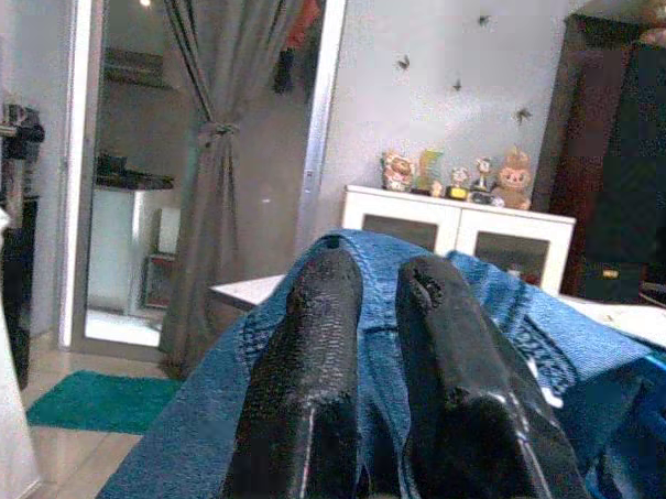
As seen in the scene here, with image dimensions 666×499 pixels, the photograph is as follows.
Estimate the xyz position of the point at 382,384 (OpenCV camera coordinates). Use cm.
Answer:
(1.1, 3.0, 9.8)

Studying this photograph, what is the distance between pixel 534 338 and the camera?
11.9 cm

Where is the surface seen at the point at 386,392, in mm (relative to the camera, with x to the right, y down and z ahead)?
(12, 31, 97)

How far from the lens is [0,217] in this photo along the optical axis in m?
0.928

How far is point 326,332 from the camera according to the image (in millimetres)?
66

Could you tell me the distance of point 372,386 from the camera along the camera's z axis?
97 millimetres

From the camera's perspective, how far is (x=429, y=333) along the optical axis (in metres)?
0.068

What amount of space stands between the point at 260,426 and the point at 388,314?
2.21 inches

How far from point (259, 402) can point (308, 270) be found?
0.092ft

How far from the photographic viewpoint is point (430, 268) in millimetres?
82

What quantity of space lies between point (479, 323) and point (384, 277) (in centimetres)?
4.9

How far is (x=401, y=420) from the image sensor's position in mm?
94

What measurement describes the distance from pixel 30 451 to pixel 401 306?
3.541 feet

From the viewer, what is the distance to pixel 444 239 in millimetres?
1223

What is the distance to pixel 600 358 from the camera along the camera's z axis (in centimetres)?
12.4

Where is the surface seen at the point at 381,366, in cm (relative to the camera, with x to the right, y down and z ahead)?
(1.1, 2.6, 10.1)
